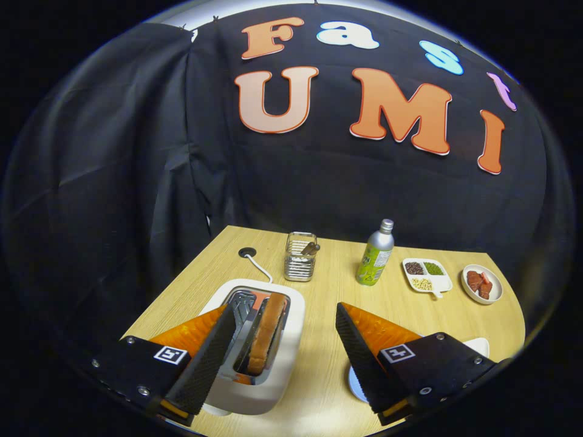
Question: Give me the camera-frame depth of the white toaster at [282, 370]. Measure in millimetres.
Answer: 134 millimetres

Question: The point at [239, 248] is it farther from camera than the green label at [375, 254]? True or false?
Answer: True

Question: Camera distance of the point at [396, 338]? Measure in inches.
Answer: 3.1 inches

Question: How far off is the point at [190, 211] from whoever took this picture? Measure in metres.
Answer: 0.815 metres

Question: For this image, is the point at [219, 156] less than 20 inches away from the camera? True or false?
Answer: False

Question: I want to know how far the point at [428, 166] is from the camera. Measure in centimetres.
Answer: 54.9 centimetres

